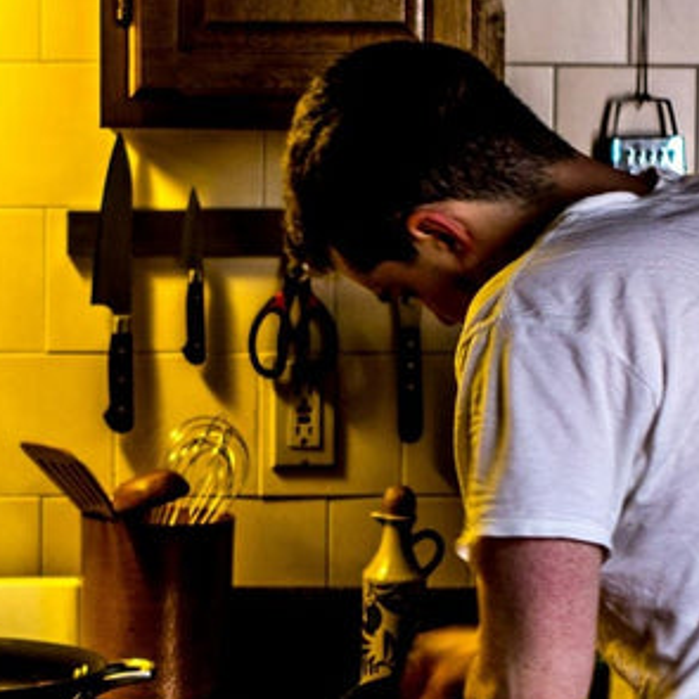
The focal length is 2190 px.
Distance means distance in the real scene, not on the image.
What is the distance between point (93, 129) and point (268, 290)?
0.30 meters

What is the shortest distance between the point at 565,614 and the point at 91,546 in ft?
3.26

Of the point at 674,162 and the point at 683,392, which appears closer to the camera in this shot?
the point at 683,392

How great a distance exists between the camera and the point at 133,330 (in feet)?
9.22

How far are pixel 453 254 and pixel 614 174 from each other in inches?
5.9

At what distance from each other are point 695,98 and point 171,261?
0.70 meters

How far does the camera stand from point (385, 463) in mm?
2828

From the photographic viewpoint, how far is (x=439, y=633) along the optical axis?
2.36 m

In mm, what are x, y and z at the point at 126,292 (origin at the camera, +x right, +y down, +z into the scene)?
(-277, -71, 2724)

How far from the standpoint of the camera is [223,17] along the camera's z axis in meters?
2.45

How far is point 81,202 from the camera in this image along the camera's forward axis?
2797 millimetres

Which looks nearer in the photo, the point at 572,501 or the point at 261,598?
the point at 572,501

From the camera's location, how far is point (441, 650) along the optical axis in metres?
2.32

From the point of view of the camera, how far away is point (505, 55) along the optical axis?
2.78m

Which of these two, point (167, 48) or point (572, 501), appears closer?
point (572, 501)

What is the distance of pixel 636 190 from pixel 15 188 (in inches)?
46.0

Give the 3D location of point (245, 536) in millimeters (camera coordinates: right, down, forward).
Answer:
(-134, 241, 2817)

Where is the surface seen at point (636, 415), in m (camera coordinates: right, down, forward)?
(0.22, 0.05, 1.71)

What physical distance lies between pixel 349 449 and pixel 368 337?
146 mm

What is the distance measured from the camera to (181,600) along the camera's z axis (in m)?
2.55

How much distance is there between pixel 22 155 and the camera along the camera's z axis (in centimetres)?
279
